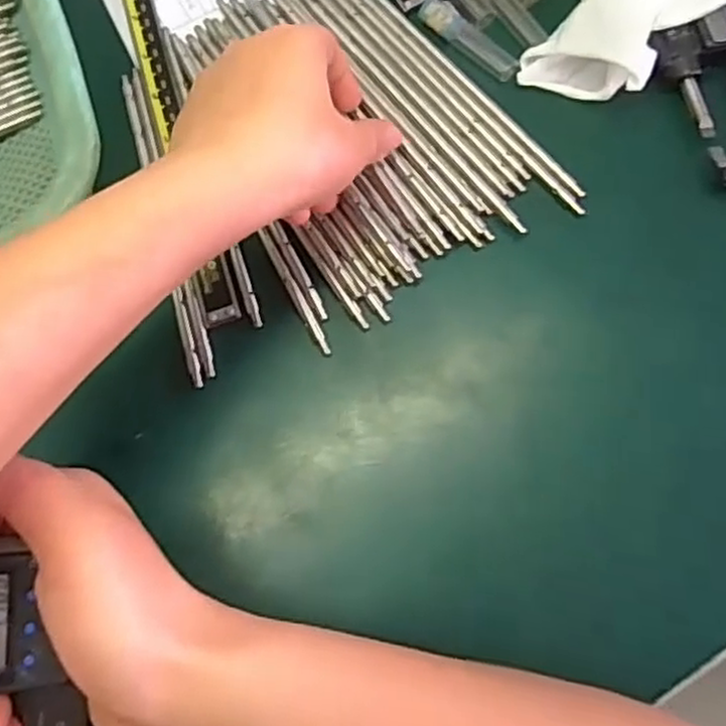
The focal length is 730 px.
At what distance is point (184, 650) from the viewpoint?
23.6 centimetres

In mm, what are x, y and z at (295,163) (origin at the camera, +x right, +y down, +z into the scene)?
(-23, -68, 235)

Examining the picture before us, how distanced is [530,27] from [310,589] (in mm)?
281

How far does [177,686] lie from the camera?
0.776 feet

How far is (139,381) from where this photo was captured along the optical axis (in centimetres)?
31.7

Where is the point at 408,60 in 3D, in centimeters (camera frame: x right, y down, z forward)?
(2.2, -15.2, 33.9)

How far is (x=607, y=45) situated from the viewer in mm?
306

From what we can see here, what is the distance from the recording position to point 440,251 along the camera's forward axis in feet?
1.067

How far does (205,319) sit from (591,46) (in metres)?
0.212

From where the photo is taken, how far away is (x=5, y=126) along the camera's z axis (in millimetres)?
340

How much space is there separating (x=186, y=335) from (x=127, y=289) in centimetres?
11.8

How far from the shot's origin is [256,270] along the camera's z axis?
0.326 m

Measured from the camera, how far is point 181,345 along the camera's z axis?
320 millimetres

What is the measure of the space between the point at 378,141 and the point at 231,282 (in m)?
0.092

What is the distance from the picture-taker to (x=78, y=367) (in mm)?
207

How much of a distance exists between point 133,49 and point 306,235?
0.140 meters

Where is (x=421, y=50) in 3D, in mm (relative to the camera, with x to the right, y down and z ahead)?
(29, -158, 341)
